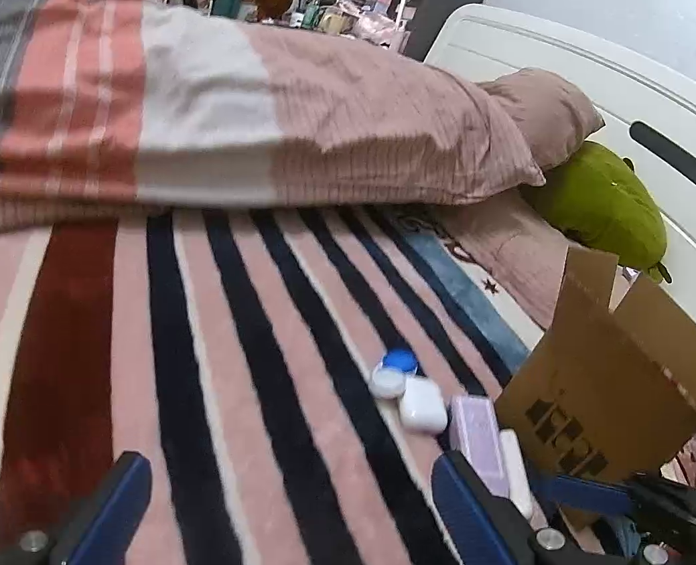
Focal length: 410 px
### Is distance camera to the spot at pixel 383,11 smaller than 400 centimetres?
yes

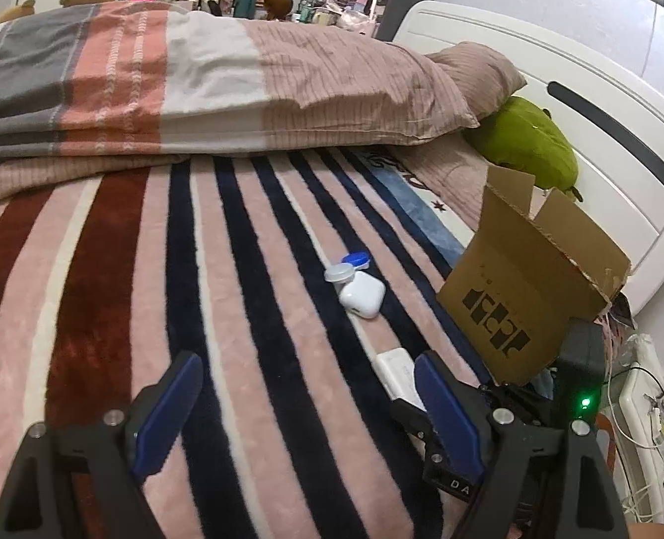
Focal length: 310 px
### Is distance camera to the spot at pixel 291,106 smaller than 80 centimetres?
yes

